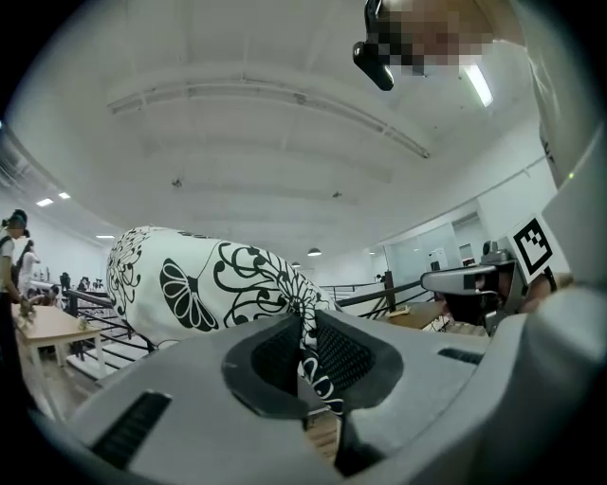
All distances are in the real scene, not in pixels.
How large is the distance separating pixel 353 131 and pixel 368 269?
13.494ft

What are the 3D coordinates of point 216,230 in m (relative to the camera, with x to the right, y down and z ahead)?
(-3.630, -0.434, 5.415)

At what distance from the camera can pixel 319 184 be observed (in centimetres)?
363.8

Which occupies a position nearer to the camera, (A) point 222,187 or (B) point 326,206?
(A) point 222,187

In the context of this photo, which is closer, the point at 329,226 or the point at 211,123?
the point at 211,123

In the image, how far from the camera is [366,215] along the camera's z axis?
4.350 m

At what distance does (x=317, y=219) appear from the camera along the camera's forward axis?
538.3 centimetres

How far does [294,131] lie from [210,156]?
1.773 m

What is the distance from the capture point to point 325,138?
2319mm

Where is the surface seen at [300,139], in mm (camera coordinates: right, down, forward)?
(-72, -1884, 2330)

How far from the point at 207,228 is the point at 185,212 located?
4.590 ft

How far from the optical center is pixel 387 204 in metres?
3.554

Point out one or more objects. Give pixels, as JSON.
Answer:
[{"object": "cushion", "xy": [189, 283]}, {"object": "printed fabric", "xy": [312, 356]}]

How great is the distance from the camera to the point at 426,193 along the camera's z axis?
98.19 inches

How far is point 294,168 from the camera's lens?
303.0cm

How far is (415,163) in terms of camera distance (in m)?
2.610

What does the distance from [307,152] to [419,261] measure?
5015mm

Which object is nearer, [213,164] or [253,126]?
[253,126]
